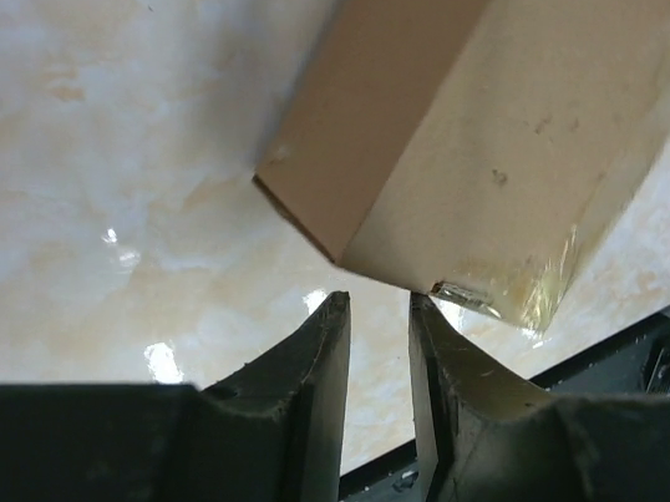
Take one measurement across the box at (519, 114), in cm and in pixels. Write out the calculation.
Real size ≈ 12.0 cm
Edges: (335, 17), (642, 180)
Size in the image = sqrt((642 - 335)^2 + (180 - 17)^2) = 348 px
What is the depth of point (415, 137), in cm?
11.5
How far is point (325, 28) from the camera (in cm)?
15.3
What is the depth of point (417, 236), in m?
0.129
